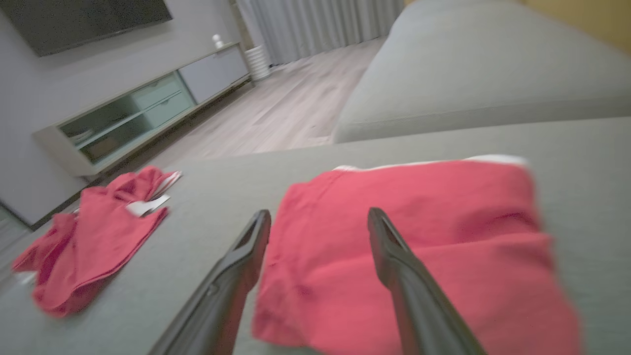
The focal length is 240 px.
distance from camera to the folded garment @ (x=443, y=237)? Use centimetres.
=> 14.3
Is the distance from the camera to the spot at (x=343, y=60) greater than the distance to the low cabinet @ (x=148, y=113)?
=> yes
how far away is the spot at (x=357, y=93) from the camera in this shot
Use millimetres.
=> 592
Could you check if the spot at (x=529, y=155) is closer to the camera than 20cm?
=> no
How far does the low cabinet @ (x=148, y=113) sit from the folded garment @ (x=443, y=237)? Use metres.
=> 2.260
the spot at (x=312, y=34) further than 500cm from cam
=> no
